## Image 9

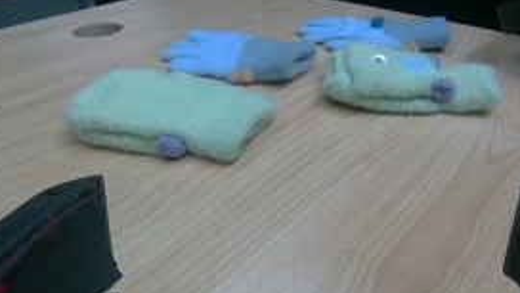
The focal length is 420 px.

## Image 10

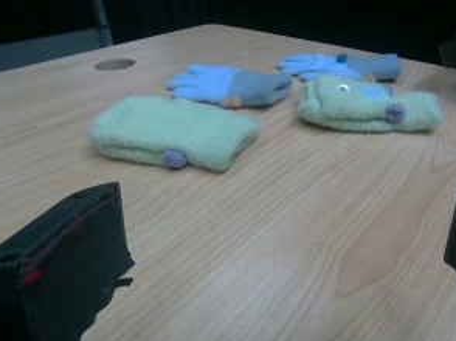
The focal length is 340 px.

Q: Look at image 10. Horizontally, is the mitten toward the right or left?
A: left
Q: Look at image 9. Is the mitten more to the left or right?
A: left
